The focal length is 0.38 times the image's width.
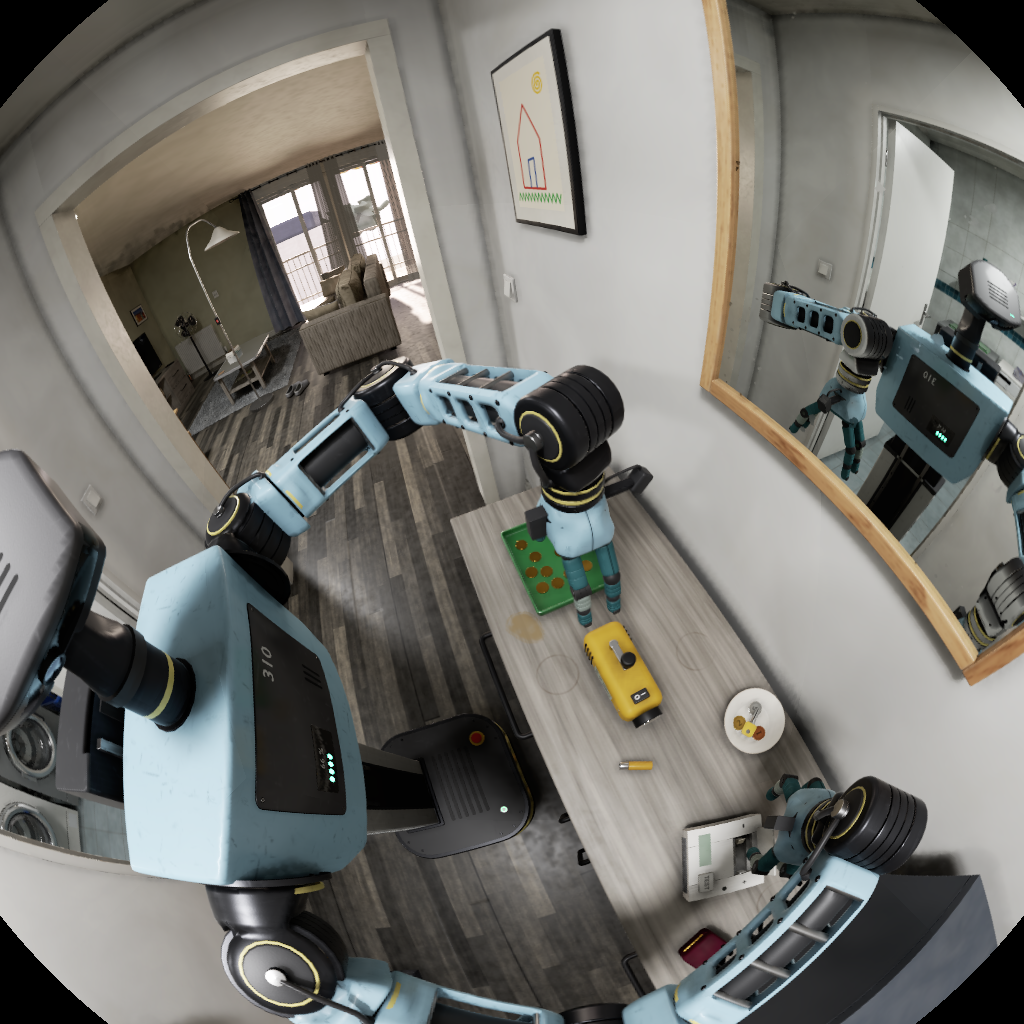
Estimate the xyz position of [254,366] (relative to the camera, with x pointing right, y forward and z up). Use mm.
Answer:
(-2822, 3462, 1595)

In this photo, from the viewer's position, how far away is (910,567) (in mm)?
232

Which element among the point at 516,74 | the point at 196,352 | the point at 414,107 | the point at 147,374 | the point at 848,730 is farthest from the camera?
the point at 196,352

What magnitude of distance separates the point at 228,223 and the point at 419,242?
19.233 ft

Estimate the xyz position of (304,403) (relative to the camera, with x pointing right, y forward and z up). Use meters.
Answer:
(-1.923, 3.202, 1.006)

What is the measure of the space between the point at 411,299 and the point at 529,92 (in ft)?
16.47

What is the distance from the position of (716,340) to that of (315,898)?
201.9cm

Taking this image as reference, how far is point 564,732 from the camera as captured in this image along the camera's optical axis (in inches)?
21.12

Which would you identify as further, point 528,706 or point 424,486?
point 424,486

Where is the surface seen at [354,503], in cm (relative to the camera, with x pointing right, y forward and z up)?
(-92.9, 219.3, 5.0)

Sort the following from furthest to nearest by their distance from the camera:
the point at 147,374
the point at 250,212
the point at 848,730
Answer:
the point at 250,212
the point at 147,374
the point at 848,730

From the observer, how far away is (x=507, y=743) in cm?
106.9

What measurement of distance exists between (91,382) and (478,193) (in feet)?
5.07

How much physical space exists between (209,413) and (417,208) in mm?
4349

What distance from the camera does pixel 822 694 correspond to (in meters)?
0.41

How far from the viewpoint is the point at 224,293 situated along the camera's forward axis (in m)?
4.37

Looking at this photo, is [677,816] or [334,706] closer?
[334,706]

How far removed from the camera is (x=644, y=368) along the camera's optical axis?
62.9 cm

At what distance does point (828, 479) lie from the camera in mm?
317

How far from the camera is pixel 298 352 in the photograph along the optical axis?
4254 millimetres

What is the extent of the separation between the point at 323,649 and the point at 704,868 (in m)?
0.61

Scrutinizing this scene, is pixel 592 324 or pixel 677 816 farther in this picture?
pixel 592 324

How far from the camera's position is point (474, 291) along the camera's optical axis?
123.0cm
